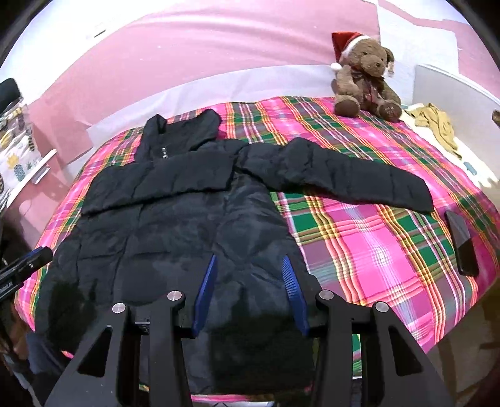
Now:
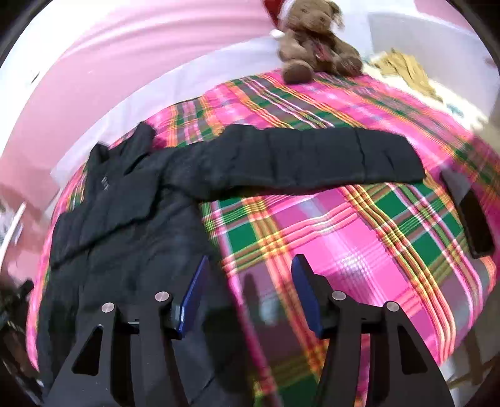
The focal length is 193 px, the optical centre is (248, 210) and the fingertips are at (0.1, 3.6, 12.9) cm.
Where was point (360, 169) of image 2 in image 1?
[390, 195]
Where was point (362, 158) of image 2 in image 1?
[392, 188]
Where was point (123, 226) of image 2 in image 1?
[195, 191]
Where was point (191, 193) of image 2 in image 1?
[264, 181]
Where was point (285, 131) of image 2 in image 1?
[339, 154]
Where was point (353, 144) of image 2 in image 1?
[387, 177]
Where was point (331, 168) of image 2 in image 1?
[372, 189]
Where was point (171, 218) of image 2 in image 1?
[248, 195]
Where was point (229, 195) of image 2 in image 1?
[294, 191]
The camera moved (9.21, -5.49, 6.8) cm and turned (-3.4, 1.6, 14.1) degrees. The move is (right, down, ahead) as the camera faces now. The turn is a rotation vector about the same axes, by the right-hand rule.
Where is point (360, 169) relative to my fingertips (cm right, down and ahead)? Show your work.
Match in image 1: (390, 195)
Lens distortion: too large to triangulate
Estimated depth ≈ 23.3 cm
Right of the camera ≈ 15.7 cm
Down from the camera ≈ -5.6 cm
Offset = (right, down, depth) - fingertips = (15.7, -5.6, 23.3) - (0.1, 3.6, 12.9) = (15.6, -9.2, 10.4) cm
Would closing now pinch that exact spot? no
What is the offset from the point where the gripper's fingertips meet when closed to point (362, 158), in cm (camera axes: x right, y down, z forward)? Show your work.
Match in image 1: (392, 188)
Lens distortion: too large to triangulate
Estimated depth ≈ 23.9 cm
Right of the camera ≈ 16.7 cm
Down from the camera ≈ -7.5 cm
Offset = (right, down, depth) - fingertips = (16.7, -7.5, 23.9) - (0.1, 3.6, 12.9) = (16.6, -11.1, 11.0) cm
Would closing now pinch that exact spot? no
